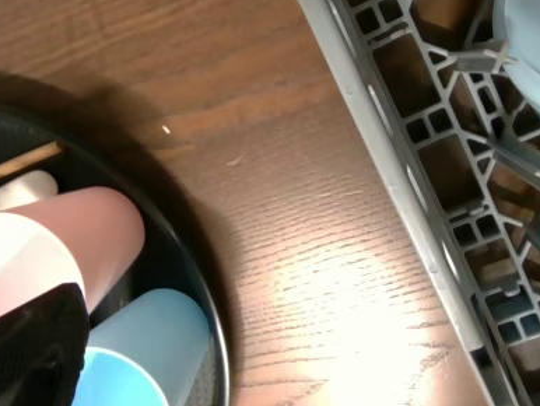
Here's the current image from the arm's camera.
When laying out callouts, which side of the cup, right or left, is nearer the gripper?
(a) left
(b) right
b

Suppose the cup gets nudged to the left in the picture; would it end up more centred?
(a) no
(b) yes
a

